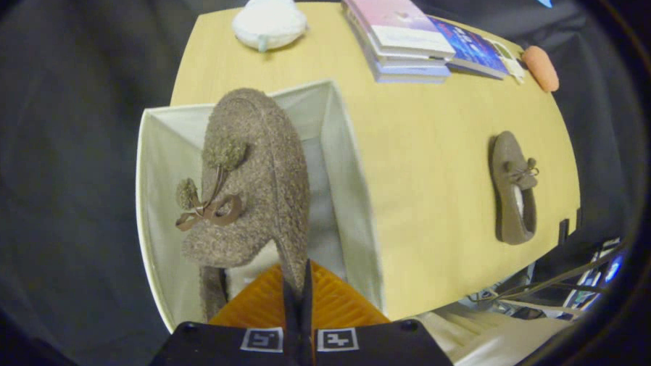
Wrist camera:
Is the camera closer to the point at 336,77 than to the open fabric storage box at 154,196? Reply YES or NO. NO
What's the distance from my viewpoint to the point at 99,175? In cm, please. 34.1 cm
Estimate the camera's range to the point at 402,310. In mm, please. 323 mm
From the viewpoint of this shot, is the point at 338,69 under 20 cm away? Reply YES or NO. NO
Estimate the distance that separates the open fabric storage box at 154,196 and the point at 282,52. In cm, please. 39.2 cm
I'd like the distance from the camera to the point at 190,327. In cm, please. 6.0 cm
